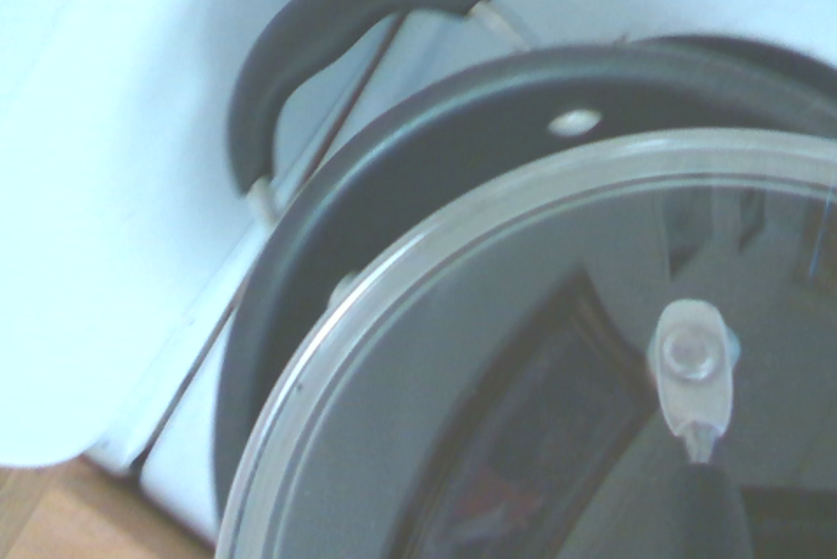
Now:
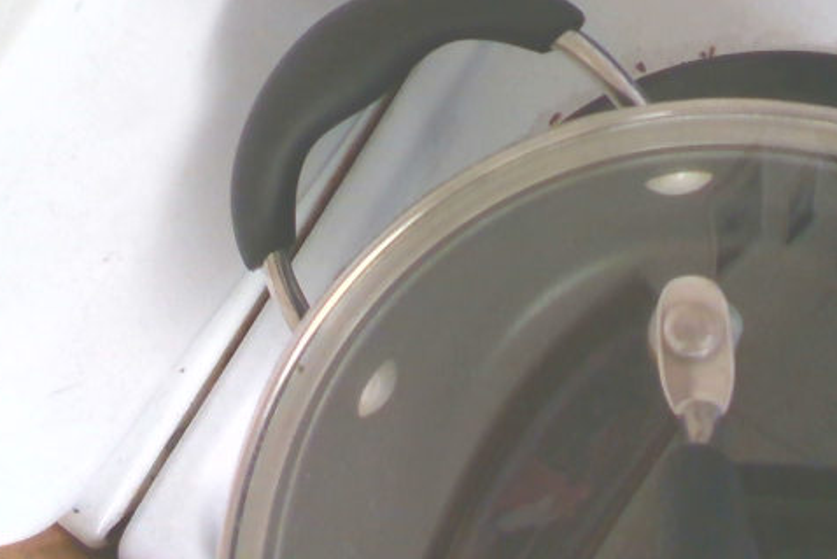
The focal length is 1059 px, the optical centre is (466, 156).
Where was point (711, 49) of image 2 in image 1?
[624, 36]
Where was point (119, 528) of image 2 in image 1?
[142, 458]
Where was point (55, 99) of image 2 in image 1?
[87, 78]
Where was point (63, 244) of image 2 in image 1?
[95, 198]
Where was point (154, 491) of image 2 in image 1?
[172, 424]
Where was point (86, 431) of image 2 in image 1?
[115, 364]
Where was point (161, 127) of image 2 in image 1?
[171, 104]
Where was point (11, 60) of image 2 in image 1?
[54, 47]
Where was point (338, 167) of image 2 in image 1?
[319, 146]
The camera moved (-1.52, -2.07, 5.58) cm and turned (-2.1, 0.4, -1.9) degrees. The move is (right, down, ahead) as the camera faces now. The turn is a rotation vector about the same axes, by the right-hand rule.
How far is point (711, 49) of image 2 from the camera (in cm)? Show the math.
Match in image 1: (624, 36)
Lens distortion: small
With the camera's turn undone = (624, 36) rotated by (2.1, -0.4, 1.9) degrees = (622, 2)
Shift in x = 622 - 711 = -89 px
Pixels from centre = 622 - 466 = 156 px
Depth = (focal length * move right - pixels from centre * move ahead) / shift = (1059 * (-1.52) - 156 * 5.58) / (-89) = (-1609.68 - 870.48) / (-89) = -2480.16 / (-89) = 27.9 cm
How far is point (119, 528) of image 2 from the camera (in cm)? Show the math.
Match in image 1: (142, 458)
Lens distortion: small
With the camera's turn undone = (142, 458) rotated by (2.1, -0.4, 1.9) degrees = (128, 406)
Shift in y = 406 - 528 = -122 px
Pixels from centre = 406 - 156 = 250 px
Depth = (focal length * move down - pixels from centre * move ahead) / shift = (1059 * (-2.07) - 250 * 5.58) / (-122) = (-2192.13 - 1395) / (-122) = -3587.13 / (-122) = 29.4 cm
